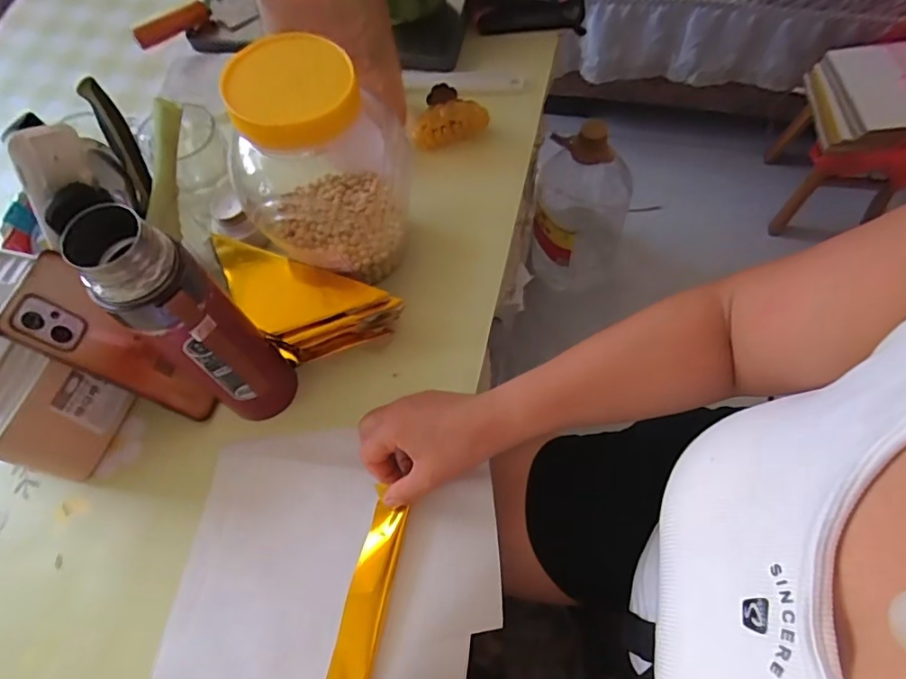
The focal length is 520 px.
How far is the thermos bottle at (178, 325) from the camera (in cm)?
39.0
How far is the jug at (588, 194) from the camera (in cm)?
94.6
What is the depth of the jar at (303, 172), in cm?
45.6
